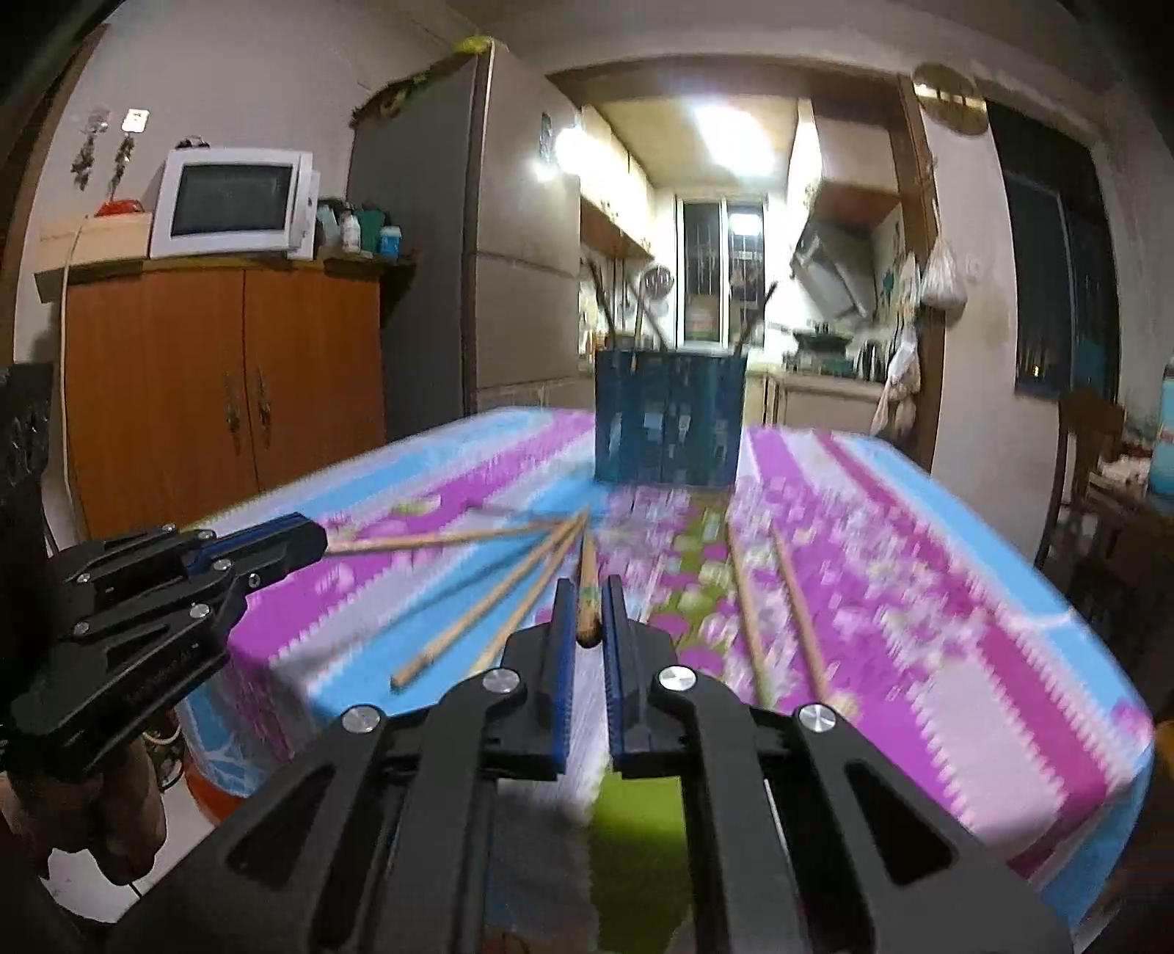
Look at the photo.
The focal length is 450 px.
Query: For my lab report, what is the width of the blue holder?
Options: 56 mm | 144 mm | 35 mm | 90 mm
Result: 144 mm
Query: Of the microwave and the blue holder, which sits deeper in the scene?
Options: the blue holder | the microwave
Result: the microwave
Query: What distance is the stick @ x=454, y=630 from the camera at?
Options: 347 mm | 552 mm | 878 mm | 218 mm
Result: 218 mm
